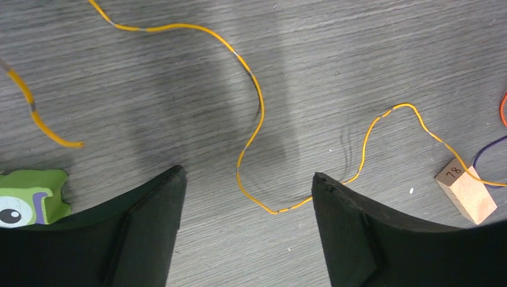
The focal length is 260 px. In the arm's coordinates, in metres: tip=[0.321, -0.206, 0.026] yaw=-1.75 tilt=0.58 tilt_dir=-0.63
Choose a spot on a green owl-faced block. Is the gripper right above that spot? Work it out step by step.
Green owl-faced block: at (32, 205)
Spot straight below the gripper: (242, 165)
Offset right in the image ≈ -0.105 m
Offset up in the image ≈ 0.001 m
Image right, in the arm's axes = (cos(yaw), sin(yaw)) = (cos(-1.75), sin(-1.75)) = (-0.178, -0.984)
Image up, in the arm's axes = (-sin(yaw), cos(yaw)) = (0.984, -0.178)
Move = offset right × image right + offset up × image up = -0.105 × (-0.178, -0.984) + 0.001 × (0.984, -0.178) = (0.020, 0.103) m
Target = tip + move = (0.321, -0.206) + (0.020, 0.103) = (0.341, -0.103) m
Distance to move = √(0.020² + 0.103²) = 0.105 m
Lined up (within 0.02 m)? 0.105 ≥ 0.02, so no
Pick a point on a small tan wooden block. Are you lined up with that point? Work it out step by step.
Small tan wooden block: at (465, 191)
Spot straight below the gripper: (242, 165)
Offset right in the image ≈ 0.186 m
Offset up in the image ≈ -0.041 m
Image right, in the arm's axes = (cos(yaw), sin(yaw)) = (cos(-1.75), sin(-1.75)) = (-0.178, -0.984)
Image up, in the arm's axes = (-sin(yaw), cos(yaw)) = (0.984, -0.178)
Move = offset right × image right + offset up × image up = 0.186 × (-0.178, -0.984) + (-0.041) × (0.984, -0.178) = (-0.073, -0.176) m
Target = tip + move = (0.321, -0.206) + (-0.073, -0.176) = (0.248, -0.382) m
Distance to move = √((-0.073)² + (-0.176)²) = 0.191 m
Lined up (within 0.02 m)? 0.191 ≥ 0.02, so no
